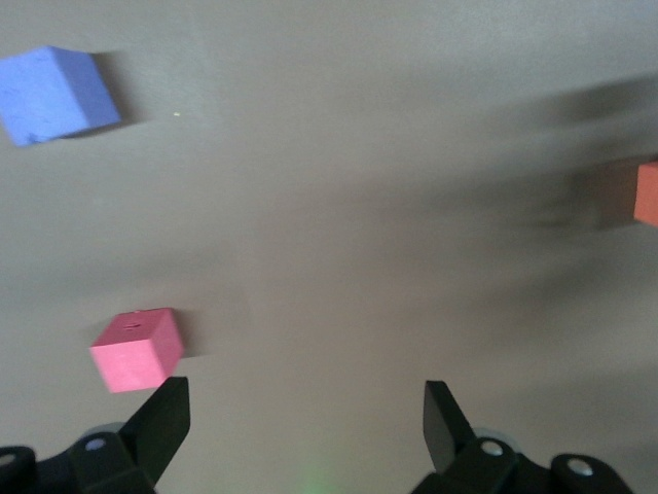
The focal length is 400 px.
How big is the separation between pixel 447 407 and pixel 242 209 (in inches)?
12.49

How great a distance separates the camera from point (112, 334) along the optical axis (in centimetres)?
40.5

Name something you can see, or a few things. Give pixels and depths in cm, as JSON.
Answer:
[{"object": "red-pink cube", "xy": [138, 349], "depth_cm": 39.3}, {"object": "purple-blue cube", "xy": [51, 95], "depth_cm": 30.0}]

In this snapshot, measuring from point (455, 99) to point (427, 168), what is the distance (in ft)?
0.224

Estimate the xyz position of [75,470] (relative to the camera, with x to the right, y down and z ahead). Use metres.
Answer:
(-0.062, 0.053, 0.095)

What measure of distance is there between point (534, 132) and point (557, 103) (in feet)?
0.106

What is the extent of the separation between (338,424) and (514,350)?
0.243 meters

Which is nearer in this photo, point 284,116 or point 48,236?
point 284,116

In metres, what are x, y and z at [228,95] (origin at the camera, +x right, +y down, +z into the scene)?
(-0.094, -0.142, 0.361)

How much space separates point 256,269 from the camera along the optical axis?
42.9cm

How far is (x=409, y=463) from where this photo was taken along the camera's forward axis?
556mm

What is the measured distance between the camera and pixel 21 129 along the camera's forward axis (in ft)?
1.011

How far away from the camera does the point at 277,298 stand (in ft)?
1.459

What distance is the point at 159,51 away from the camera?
0.344 metres

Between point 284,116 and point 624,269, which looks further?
point 624,269

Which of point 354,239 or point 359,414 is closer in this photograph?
point 354,239

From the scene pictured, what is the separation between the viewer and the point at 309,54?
35.2 centimetres

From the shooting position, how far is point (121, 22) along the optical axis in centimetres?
33.4
